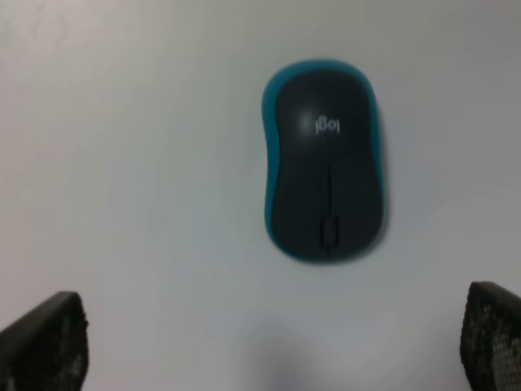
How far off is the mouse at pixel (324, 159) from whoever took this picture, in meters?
Along the camera's viewing axis, the mouse at pixel (324, 159) is 0.214 meters out.

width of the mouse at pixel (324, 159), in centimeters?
The true width of the mouse at pixel (324, 159) is 5.5 centimeters.

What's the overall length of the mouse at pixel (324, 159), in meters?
From one end to the other, the mouse at pixel (324, 159) is roughly 0.094 meters.

